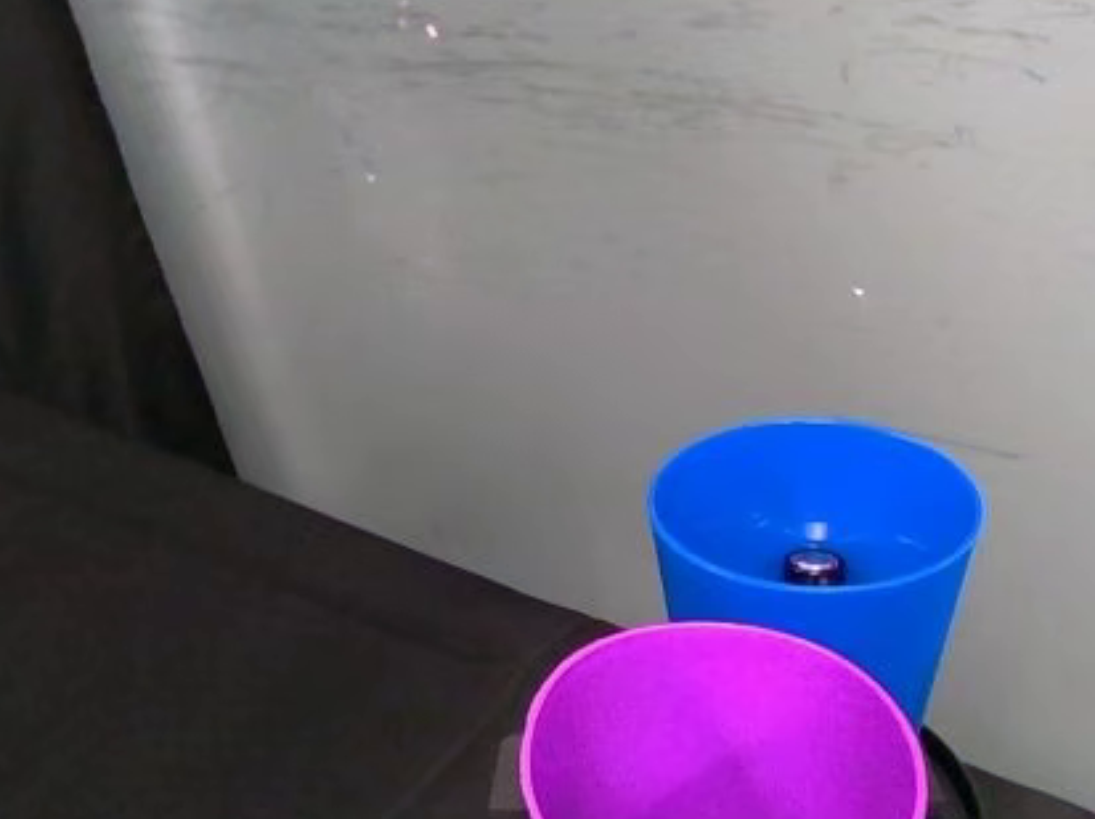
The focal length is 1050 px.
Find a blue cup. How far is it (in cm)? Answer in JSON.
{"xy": [751, 494], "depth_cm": 22.5}
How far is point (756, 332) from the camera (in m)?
0.681
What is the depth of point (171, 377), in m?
0.906
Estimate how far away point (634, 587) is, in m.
0.867
